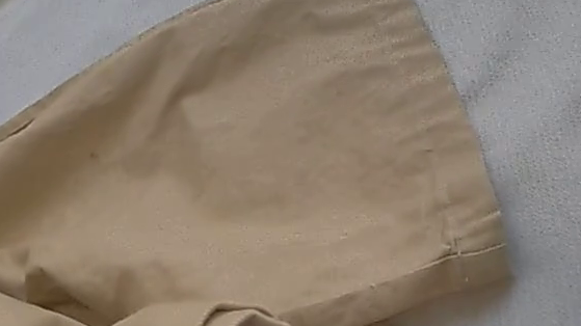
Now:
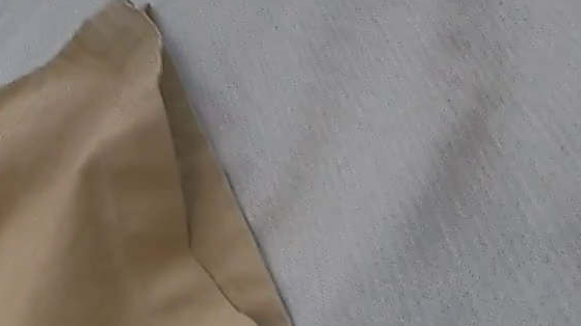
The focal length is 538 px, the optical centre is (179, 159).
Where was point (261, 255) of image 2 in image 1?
[466, 115]
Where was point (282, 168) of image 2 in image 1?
[485, 65]
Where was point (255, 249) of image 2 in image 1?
[463, 110]
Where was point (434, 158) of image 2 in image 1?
out of view
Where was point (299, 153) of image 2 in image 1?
[499, 57]
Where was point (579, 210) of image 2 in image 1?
out of view
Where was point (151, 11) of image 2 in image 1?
out of view
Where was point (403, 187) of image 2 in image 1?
[565, 89]
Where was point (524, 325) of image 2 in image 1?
out of view
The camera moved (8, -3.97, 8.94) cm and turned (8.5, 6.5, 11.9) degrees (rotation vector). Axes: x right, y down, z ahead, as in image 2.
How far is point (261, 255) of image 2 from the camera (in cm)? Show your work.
In image 1: (466, 115)
Lens distortion: too large to triangulate
Depth ~ 16.4 cm
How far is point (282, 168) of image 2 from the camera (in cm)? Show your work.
In image 1: (485, 65)
Lens distortion: too large to triangulate
Depth ~ 17.4 cm
